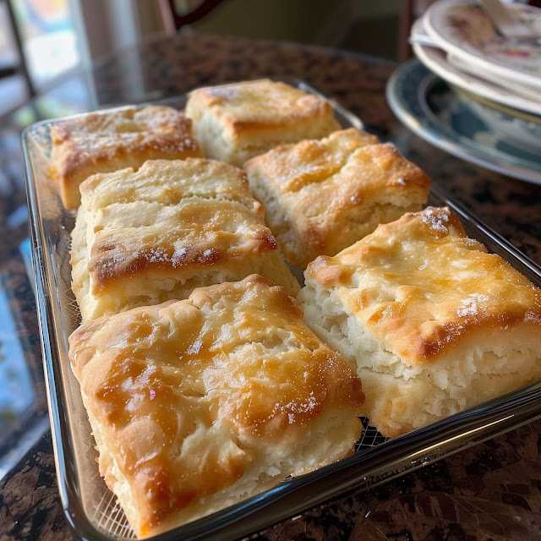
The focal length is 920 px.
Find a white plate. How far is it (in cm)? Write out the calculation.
Location: (467, 79)
Edges: (413, 44), (540, 113)
Size in the image = sqrt((540 - 413)^2 + (113 - 44)^2) = 145 px
True size ≈ 11.0 cm
Depth = focal length * true size / size in the image = 920 * 11.0 / 145 = 69.8 cm
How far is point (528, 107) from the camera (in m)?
0.653
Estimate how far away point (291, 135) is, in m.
0.683
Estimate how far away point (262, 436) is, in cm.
44.2
